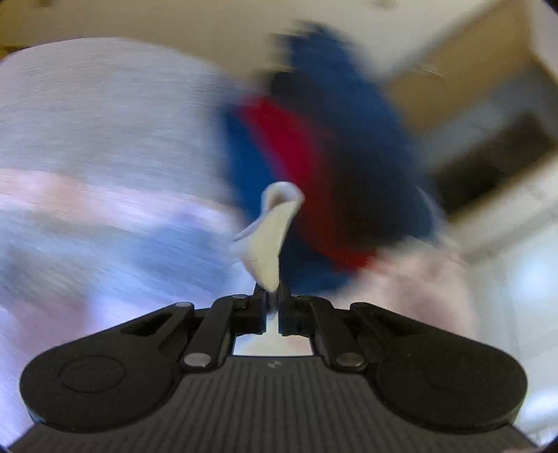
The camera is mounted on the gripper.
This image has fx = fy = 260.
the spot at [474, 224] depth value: 1.435 m
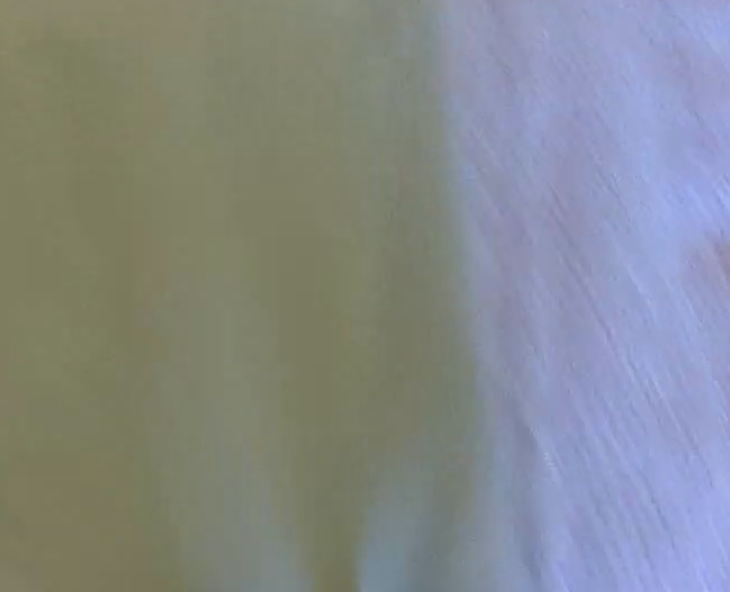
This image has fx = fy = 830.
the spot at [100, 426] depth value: 0.173 m
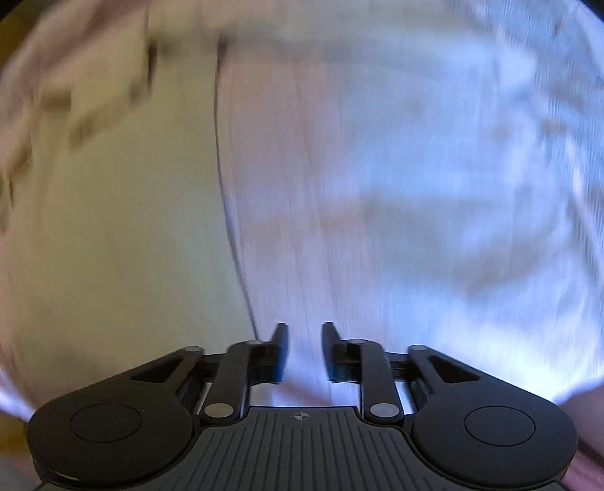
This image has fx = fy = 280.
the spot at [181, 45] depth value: 0.260 m
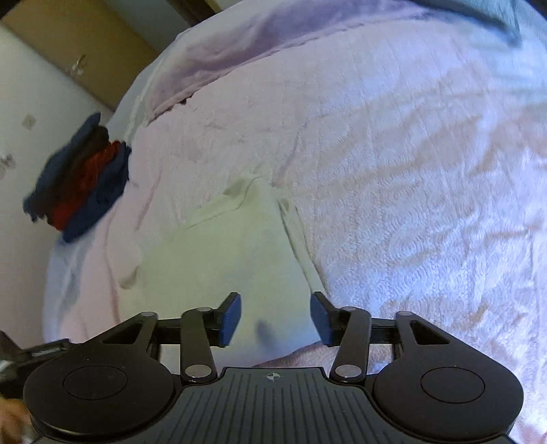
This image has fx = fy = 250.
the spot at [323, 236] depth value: 0.269 m
